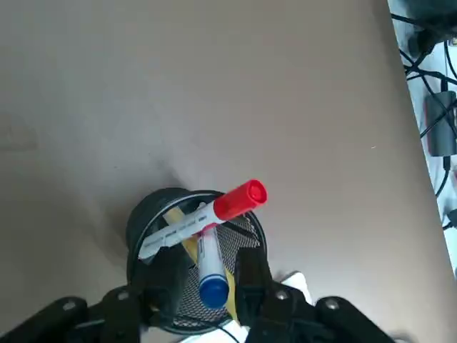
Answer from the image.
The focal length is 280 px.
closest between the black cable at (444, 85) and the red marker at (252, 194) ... the red marker
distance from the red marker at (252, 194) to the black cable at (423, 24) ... 42.2 centimetres
